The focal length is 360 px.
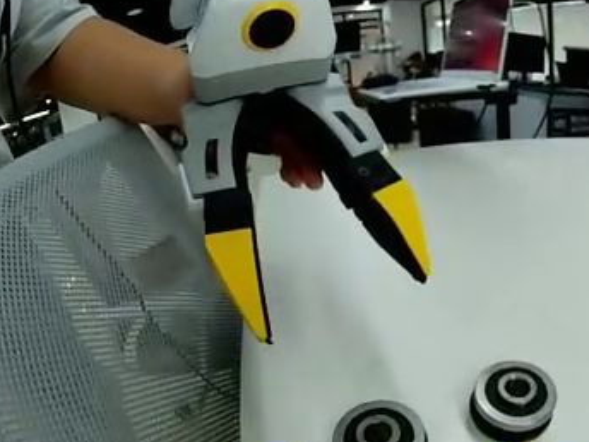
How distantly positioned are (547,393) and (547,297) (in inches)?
4.17

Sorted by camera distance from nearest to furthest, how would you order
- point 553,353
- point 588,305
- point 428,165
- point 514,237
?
point 553,353
point 588,305
point 514,237
point 428,165

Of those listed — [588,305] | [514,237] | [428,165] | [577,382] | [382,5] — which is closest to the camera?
[577,382]

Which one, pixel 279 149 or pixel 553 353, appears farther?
pixel 279 149

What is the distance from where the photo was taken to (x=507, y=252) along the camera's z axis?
261 millimetres

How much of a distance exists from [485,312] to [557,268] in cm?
8.7

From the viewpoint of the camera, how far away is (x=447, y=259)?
0.27 metres

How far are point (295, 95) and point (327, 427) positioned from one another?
0.17 meters

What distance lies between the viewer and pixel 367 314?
0.766 ft

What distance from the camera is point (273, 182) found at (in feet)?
1.86

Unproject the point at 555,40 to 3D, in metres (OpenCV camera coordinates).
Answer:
(2.579, -2.124, 2.820)

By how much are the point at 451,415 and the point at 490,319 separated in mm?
79

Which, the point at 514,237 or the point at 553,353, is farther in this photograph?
the point at 514,237

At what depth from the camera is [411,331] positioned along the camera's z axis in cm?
20.8

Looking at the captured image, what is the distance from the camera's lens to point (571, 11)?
97.80 inches

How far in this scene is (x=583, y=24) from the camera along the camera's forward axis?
2.38 metres

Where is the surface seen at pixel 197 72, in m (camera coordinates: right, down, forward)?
(-0.051, -0.073, 0.166)

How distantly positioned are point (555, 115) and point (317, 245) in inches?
77.43

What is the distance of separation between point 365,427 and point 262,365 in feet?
0.30

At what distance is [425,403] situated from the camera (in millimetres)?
158

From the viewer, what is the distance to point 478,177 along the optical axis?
1.409ft

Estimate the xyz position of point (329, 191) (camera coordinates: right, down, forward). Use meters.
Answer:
(0.045, -0.039, 0.474)

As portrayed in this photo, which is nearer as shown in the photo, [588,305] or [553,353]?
[553,353]
